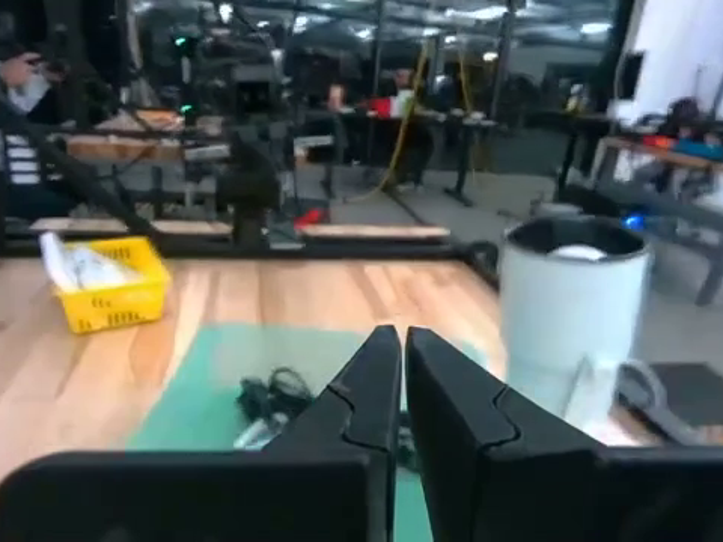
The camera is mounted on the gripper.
[request] Please estimate how far the point at <121, 353> lies from the point at <89, 315>. Report lengths in cm. Answer in a sentence.
[reply] In the real scene, the point at <121, 353> and the point at <89, 315> are separated by 5.9 centimetres, point to point.
[request] Please tell me whether the point at <708, 289> or the point at <121, 353> is farther from the camera. Answer in a sentence.
[reply] For the point at <708, 289> versus the point at <121, 353>, the deeper object is the point at <708, 289>.
[request] I need to know which is nearer the camera, the point at <76, 342> or the point at <451, 104>. Answer in a sentence.
[reply] Looking at the point at <76, 342> and the point at <451, 104>, the camera sits closer to the point at <76, 342>.
[request] Order the point at <190, 280> and the point at <89, 315> by distance to the camera: which is closest? Answer in a sentence.
[reply] Comparing the point at <190, 280> with the point at <89, 315>, the nearer to the camera is the point at <89, 315>.
